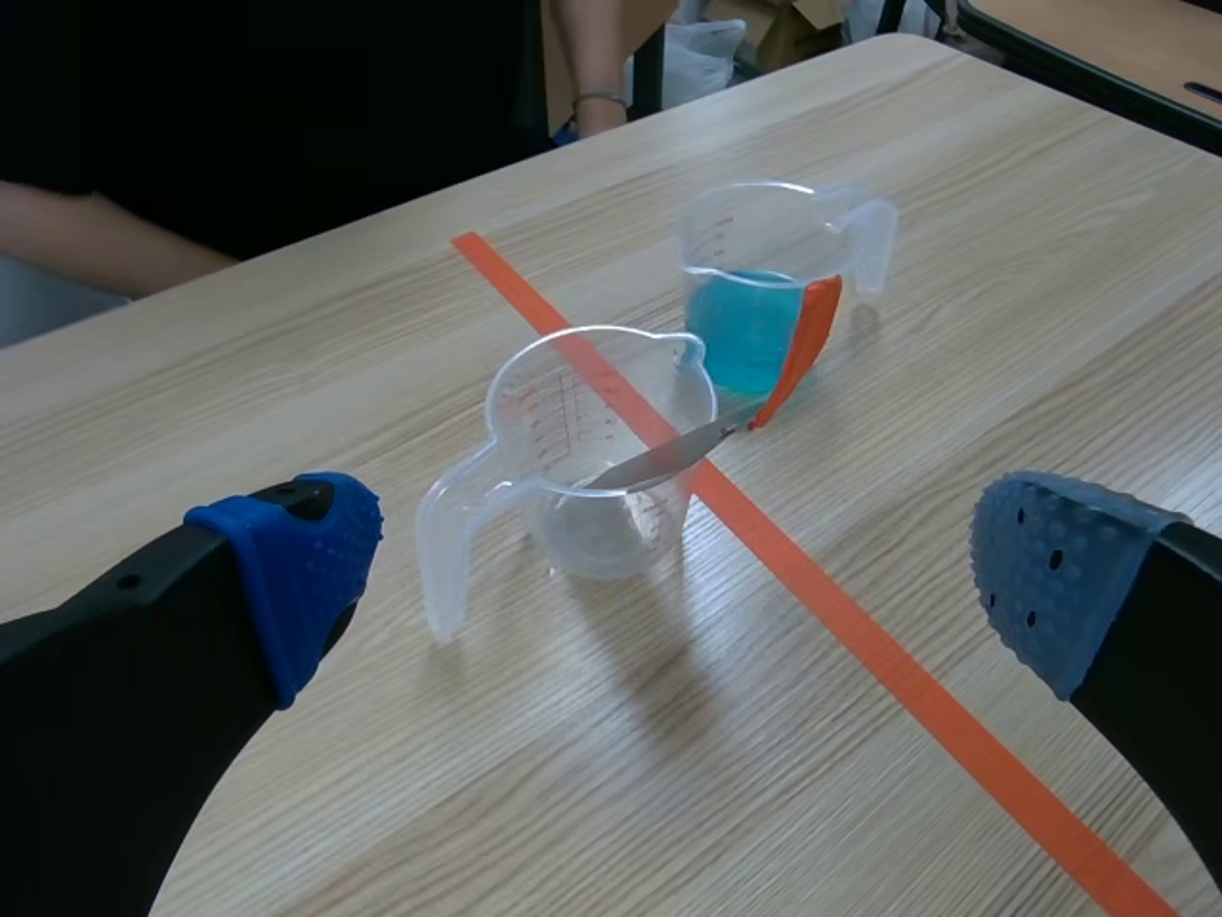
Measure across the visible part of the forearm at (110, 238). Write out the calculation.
Real size: about 6.4 cm
Edges: (93, 285), (121, 209)
Apparent size = sqrt((121 - 93)^2 + (285 - 209)^2) = 81 px
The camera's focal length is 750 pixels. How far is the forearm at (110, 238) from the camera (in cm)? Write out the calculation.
Depth = focal length * real size / apparent size = 750 * 6.4 / 81 = 59.3 cm
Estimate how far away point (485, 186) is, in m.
0.566
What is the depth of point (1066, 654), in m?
0.088
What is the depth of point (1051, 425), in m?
0.412
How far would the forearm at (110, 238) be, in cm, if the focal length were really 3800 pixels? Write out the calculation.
Depth = focal length * real size / apparent size = 3800 * 6.4 / 81 = 300.2 cm
